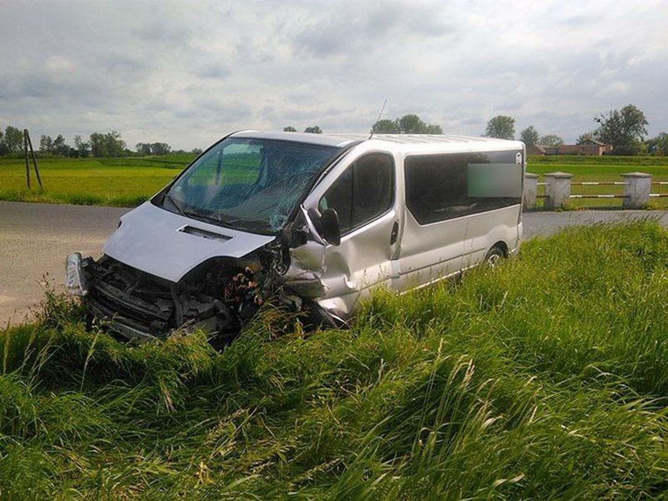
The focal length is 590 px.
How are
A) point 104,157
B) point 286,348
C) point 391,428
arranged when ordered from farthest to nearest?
point 104,157, point 286,348, point 391,428

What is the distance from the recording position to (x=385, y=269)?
5.47m

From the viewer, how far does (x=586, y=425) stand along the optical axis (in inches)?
124

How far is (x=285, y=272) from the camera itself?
449 centimetres

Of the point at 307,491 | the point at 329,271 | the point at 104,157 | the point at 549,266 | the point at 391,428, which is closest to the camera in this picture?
the point at 307,491

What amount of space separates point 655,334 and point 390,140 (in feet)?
9.82

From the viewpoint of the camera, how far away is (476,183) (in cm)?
688

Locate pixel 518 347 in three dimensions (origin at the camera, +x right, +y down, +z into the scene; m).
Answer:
(1.33, 0.70, 4.30)

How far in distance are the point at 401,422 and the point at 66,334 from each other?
232cm

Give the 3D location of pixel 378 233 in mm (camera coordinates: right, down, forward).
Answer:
(404, -153, 5348)

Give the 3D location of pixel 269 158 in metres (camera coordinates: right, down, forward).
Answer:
(-0.60, -0.85, 5.46)

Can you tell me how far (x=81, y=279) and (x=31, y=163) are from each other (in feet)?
62.1

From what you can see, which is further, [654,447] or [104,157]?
[104,157]

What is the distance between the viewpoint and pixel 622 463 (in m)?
2.97

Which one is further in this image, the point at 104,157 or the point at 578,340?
the point at 104,157

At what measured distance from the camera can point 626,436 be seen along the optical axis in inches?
122

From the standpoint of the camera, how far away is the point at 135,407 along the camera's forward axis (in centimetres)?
355

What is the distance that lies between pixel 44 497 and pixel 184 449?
0.74 metres

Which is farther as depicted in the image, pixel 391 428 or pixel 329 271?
pixel 329 271

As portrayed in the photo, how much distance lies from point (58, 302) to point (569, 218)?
1367 centimetres

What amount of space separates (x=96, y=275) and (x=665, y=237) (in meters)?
8.61

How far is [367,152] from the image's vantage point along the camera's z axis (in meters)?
5.39

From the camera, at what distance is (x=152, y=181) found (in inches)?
1209
